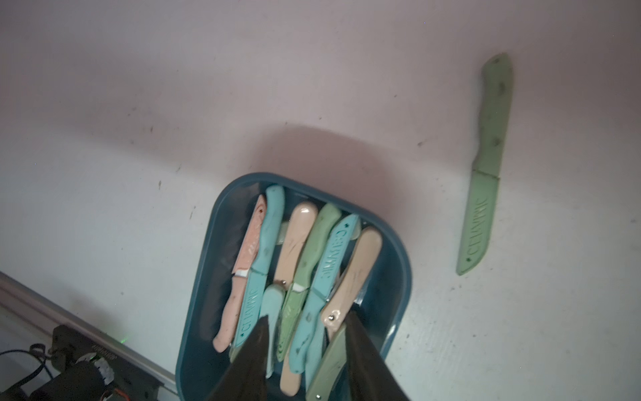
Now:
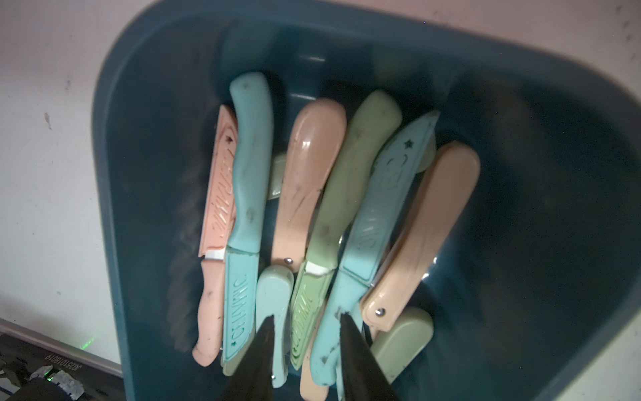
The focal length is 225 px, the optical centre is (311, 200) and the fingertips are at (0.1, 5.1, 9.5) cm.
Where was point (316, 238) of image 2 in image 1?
[299, 268]
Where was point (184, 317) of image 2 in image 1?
[213, 313]
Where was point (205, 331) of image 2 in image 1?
[225, 324]
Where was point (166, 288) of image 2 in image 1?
[206, 292]
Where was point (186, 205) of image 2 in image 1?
[231, 242]
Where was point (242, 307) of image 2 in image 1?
[251, 309]
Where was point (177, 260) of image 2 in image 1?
[217, 275]
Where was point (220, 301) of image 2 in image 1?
[239, 303]
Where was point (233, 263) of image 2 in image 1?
[251, 278]
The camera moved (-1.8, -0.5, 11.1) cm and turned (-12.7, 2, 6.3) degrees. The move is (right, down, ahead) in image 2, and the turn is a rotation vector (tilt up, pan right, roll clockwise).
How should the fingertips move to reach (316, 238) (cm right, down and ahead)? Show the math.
Match in image 1: (299, 268)
Lens distortion: small
Corrected for the turn = (299, 268) rotated by (12.7, -2, -6.3) degrees = (296, 218)
Disparity in x = 296 - 316 = -20 px
Pixels from centre = 296 - 311 = -15 px
Depth = (focal length × move right - pixels from centre × move ahead) / disparity = (225 × (-1.8) - (-15) × 11.1) / (-20) = (-405 - (-166.5)) / (-20) = -238.5 / (-20) = 11.9 cm
Right of the camera = (x - centre x) × depth / focal length = (316 - 311) × 11.9 / 225 = 0.3 cm
Down from the camera = (y - centre y) × depth / focal length = (238 - 200) × 11.9 / 225 = 2.0 cm
From the fingertips = (right, down, depth) - fingertips = (0.3, 2.0, 11.9) - (0.1, 5.1, 9.5) = (0.2, -3.1, 2.4) cm
Between the fingers? no
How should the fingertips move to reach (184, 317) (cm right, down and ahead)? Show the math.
Match in image 1: (213, 313)
Lens distortion: small, but non-square pixels can throw off triangulation
Depth by eye ≈ 15.2 cm
Right of the camera ≈ -8.6 cm
Down from the camera ≈ 7.4 cm
From the fingertips = (right, down, depth) - fingertips = (-8.6, 7.4, 15.2) - (0.1, 5.1, 9.5) = (-8.7, 2.3, 5.7) cm
Between the fingers? no
